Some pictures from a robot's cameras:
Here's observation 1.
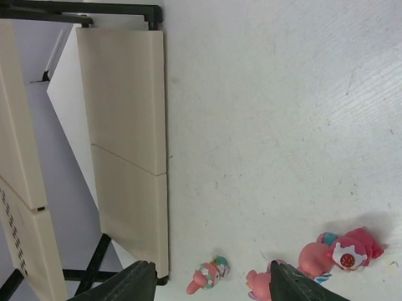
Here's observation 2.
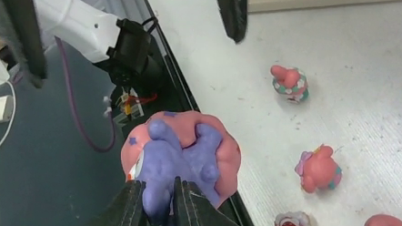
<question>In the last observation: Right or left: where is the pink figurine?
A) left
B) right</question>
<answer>B)</answer>
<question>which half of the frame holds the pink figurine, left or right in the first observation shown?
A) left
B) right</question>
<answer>B)</answer>
